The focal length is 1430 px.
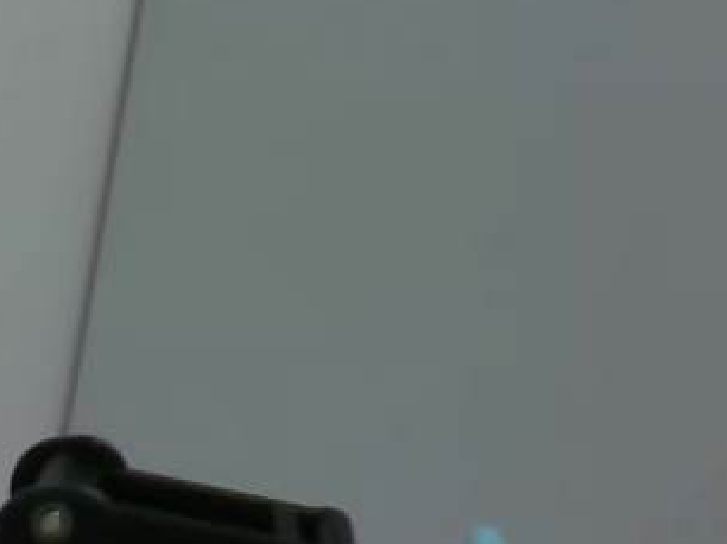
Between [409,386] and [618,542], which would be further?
[409,386]

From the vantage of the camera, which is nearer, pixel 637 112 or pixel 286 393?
pixel 637 112

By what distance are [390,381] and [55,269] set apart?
0.25 metres

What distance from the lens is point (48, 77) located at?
0.80 meters

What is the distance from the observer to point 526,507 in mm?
578

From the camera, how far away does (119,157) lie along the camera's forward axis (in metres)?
0.82

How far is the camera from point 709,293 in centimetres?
54.7

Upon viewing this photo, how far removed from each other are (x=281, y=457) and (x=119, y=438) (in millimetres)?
125

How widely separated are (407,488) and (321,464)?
0.05 metres

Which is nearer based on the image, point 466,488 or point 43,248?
point 466,488

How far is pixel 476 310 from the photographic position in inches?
24.31

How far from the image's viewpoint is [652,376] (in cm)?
55.5

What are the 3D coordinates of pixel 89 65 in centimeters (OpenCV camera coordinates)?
(-15.8, -11.9, 81.4)

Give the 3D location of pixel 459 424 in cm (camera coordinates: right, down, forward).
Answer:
(3.9, 6.3, 60.9)

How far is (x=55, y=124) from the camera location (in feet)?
2.62

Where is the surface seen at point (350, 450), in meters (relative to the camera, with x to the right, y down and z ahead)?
(-0.006, 0.079, 0.647)

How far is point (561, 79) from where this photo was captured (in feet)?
2.01

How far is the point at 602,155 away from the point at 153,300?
280 millimetres

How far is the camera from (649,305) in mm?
563

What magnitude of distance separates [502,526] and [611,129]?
6.47 inches

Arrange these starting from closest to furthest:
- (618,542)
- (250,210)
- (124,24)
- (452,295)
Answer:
(618,542) < (452,295) < (250,210) < (124,24)

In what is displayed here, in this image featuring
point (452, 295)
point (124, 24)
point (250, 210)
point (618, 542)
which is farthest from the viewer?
point (124, 24)

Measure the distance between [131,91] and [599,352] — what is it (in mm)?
361
